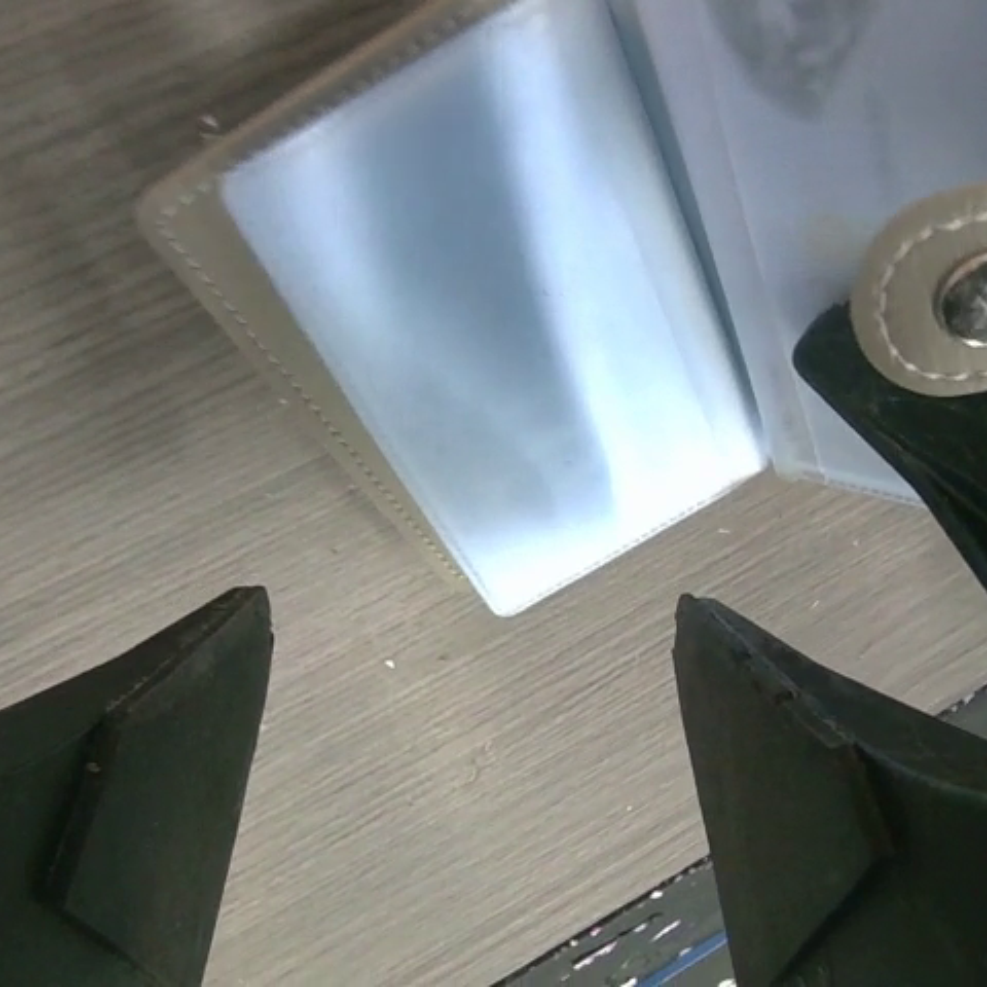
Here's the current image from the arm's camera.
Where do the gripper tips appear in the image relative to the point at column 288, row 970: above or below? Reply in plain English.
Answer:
In the image, the gripper tips are above the point at column 288, row 970.
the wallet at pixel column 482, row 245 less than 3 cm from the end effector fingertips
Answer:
Nope
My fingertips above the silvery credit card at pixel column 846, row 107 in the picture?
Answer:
Nope.
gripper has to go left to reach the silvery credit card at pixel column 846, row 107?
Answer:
Nope
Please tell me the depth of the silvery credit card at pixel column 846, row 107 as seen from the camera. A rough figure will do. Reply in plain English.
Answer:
About 11 cm from the camera.
